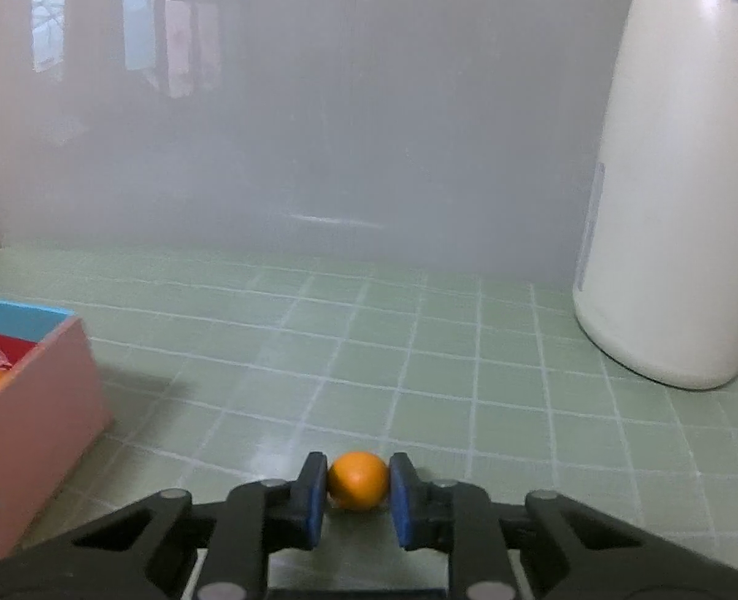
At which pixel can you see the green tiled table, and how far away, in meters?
[430,368], 0.226 meters

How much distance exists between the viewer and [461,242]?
1.102ft

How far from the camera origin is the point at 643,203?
0.192 m

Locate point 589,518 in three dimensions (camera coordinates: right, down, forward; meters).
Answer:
(0.043, 0.041, 0.073)

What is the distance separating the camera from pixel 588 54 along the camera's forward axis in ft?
0.828

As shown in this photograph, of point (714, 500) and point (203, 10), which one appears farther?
point (203, 10)

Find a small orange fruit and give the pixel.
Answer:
[358, 480]

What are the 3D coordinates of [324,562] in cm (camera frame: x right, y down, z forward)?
(-1.4, 8.5, 13.0)

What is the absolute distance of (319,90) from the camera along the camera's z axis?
1.026 ft

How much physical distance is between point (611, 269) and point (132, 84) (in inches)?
15.89

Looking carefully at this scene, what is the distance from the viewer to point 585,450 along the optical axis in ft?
0.574

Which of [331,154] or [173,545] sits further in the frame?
[331,154]

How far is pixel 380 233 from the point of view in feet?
1.147

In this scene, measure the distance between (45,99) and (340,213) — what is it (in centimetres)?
35.9

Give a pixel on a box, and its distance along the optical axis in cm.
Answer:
[13,429], 12.2 cm

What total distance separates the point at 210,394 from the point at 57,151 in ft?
1.258

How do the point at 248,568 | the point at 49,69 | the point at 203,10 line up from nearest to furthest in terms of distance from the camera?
the point at 248,568, the point at 203,10, the point at 49,69

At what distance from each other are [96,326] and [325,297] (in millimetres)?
153

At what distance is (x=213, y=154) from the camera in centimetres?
35.5

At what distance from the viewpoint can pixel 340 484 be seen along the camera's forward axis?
12.4cm
